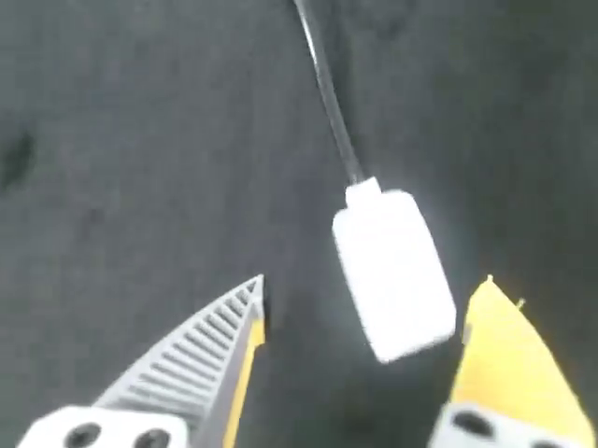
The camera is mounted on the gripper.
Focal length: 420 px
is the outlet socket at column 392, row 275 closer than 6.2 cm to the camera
No
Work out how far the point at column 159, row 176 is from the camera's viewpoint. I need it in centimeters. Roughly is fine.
15 cm
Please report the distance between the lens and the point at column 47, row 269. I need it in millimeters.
150 mm
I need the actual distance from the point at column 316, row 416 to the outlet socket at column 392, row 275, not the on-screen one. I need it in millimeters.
72 mm
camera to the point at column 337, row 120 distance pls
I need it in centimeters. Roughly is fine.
14 cm
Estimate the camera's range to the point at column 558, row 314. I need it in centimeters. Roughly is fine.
17 cm
